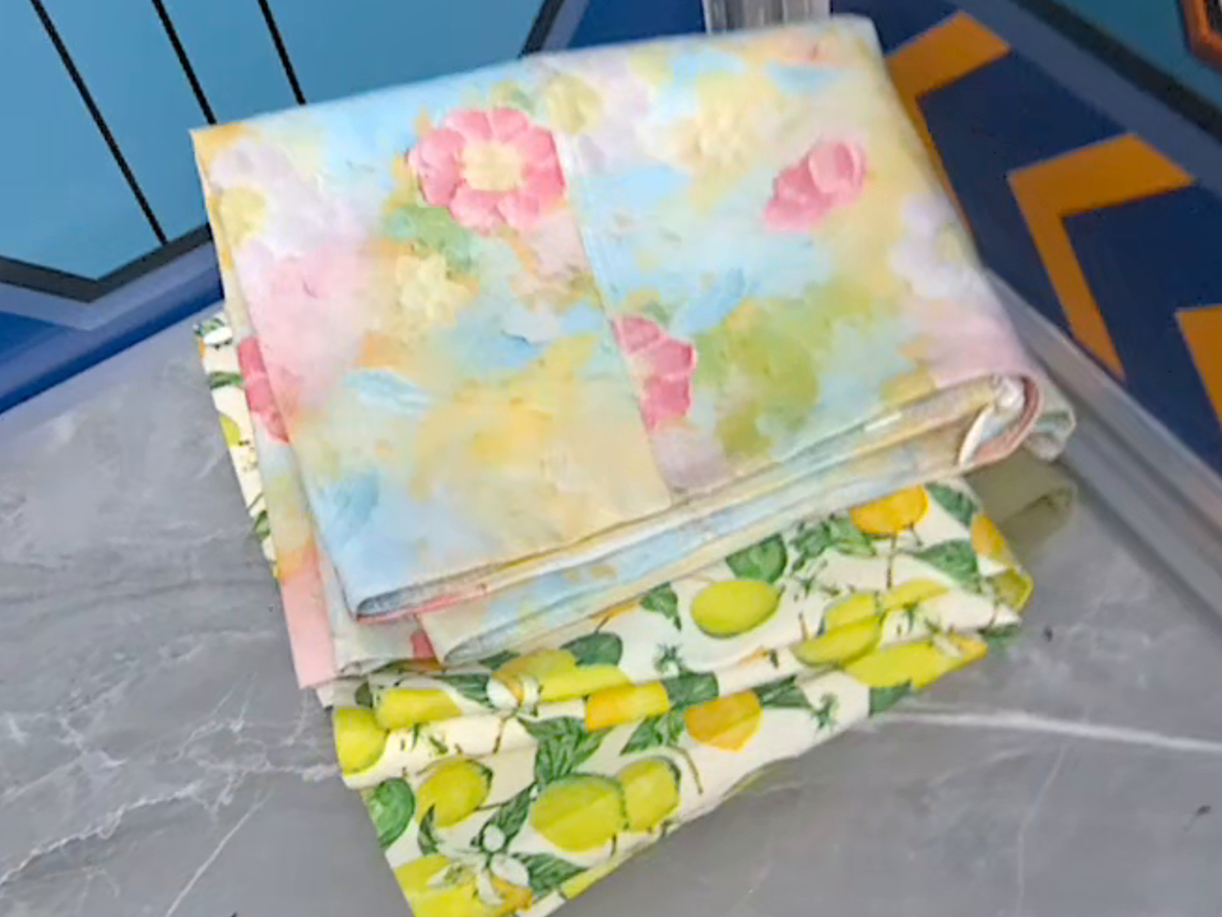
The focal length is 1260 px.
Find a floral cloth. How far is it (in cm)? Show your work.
Pixel: (612, 300)
Endpoints: (255, 411), (974, 256)
Size in pixels = √((974 - 255)² + (411 - 256)²) = 736 px
Physical size ≈ 20.7 cm
Distance from the camera = focal length · physical size / size in pixels = 1260 · 20.7 / 736 = 35.4 cm
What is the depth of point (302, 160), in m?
0.401
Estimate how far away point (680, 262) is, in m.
0.384
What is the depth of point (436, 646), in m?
0.331
